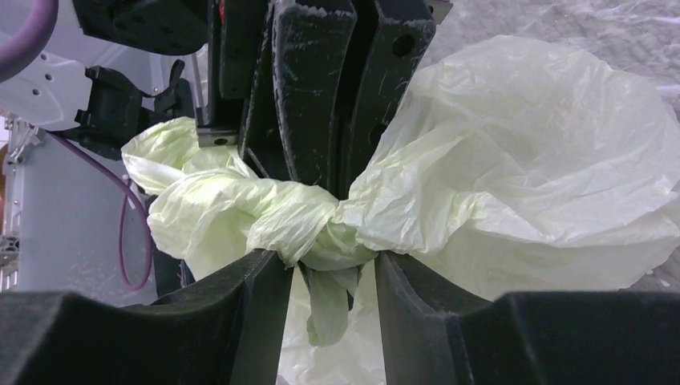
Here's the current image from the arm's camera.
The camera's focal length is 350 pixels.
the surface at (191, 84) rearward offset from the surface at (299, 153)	15 inches
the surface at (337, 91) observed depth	5 inches
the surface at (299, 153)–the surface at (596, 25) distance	12 inches
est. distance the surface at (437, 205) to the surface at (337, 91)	2 inches
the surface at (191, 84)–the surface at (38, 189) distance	17 inches
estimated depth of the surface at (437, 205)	5 inches
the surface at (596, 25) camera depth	11 inches
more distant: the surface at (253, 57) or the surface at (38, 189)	the surface at (38, 189)
